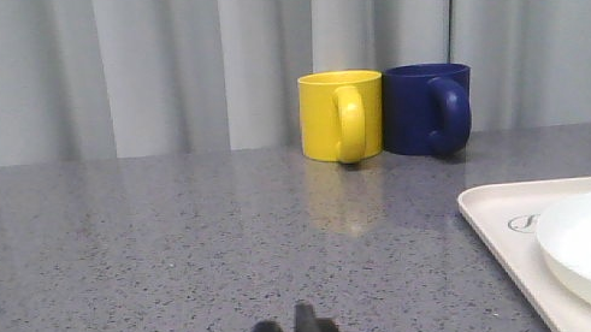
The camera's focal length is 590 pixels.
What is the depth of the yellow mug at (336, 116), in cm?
62.7
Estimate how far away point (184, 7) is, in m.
0.678
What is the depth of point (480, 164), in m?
0.571
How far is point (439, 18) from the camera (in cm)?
64.5
